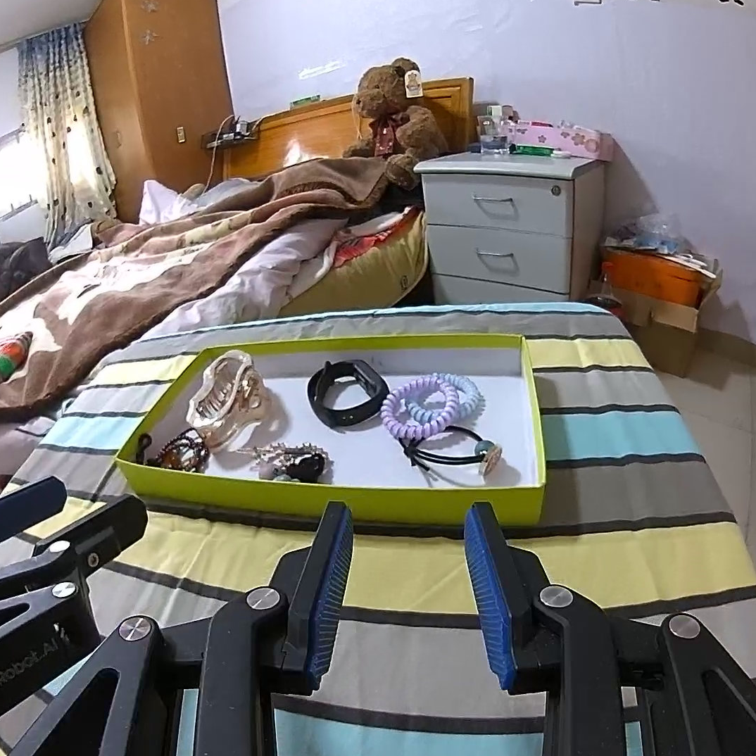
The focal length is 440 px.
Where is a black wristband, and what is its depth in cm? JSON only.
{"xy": [359, 371], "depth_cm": 32.3}
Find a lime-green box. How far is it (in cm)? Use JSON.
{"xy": [515, 505], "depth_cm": 20.8}
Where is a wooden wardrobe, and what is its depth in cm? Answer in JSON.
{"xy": [179, 88], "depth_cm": 152.9}
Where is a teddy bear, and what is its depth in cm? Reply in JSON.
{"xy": [406, 136], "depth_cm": 102.7}
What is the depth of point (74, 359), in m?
0.572
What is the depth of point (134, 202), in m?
1.903
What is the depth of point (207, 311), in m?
0.669
